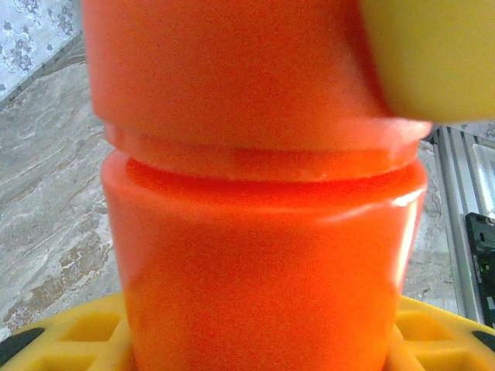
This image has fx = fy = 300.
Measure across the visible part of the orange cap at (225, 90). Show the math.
Actual size ≈ 4.4 cm
Edges: (92, 90), (379, 90)
Size in pixels = 379 − 92 = 287 px
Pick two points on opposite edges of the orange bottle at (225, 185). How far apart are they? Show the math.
Actual size ≈ 5.5 cm
Edges: (104, 185), (425, 185)
Size in pixels = 425 − 104 = 321 px
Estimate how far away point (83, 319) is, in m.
0.067
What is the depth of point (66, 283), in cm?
33.4
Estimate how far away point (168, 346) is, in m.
0.054
